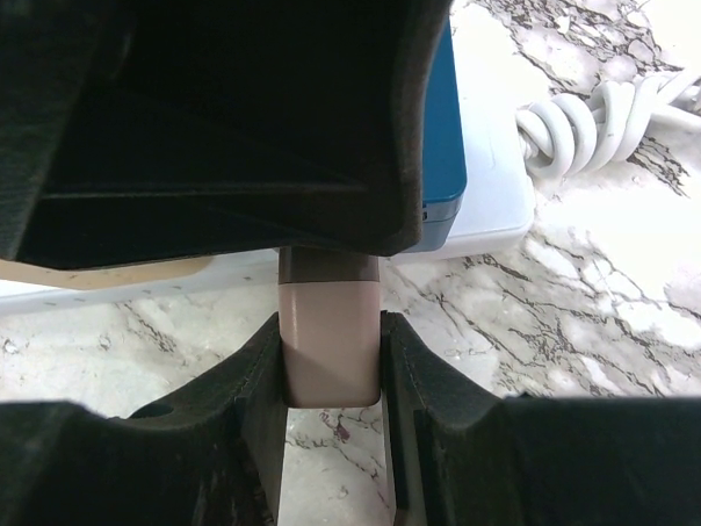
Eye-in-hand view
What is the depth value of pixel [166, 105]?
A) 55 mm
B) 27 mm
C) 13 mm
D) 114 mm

A

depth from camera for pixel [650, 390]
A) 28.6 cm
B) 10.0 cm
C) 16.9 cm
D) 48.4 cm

C

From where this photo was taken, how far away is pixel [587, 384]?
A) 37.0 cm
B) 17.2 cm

B

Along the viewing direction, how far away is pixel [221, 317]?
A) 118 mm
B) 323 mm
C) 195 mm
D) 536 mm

C

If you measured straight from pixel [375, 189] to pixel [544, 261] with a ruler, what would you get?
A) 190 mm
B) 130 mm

B

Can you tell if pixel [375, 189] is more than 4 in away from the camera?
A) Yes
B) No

B

